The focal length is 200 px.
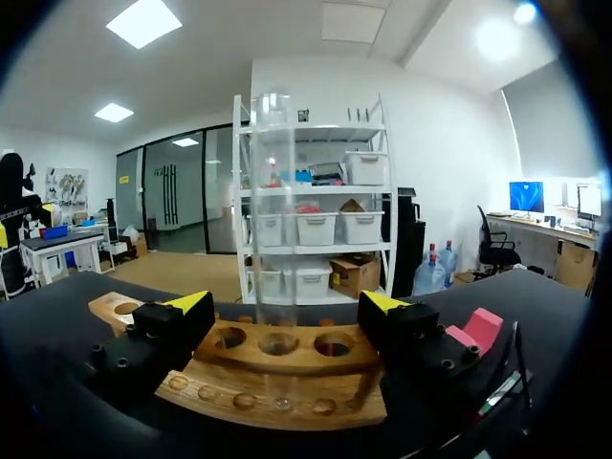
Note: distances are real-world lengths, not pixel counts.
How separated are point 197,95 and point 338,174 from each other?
2.748 m

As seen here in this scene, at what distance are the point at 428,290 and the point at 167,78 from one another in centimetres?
379.3

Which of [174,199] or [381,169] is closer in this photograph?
[381,169]

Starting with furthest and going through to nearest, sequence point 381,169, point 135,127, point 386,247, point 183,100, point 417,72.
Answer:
point 135,127 → point 183,100 → point 417,72 → point 386,247 → point 381,169

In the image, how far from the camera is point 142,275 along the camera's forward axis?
2.148m

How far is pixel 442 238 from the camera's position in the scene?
1.756 m

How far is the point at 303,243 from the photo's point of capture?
1414 mm

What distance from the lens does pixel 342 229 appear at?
148.1 centimetres

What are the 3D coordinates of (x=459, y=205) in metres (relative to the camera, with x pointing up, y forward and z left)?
(0.197, 1.667, -1.837)

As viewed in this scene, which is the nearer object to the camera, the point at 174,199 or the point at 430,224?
the point at 430,224

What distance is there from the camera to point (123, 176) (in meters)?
3.327

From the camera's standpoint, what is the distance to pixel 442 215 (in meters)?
1.722

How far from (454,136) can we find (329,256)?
1949 mm

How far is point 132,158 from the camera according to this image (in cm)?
327.2

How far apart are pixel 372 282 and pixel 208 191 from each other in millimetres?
2931

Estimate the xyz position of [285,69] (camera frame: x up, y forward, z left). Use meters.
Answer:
(1.639, 1.701, 0.080)

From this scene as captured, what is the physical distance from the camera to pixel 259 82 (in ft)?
5.701

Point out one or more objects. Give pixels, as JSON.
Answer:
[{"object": "test tube", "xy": [273, 191]}]
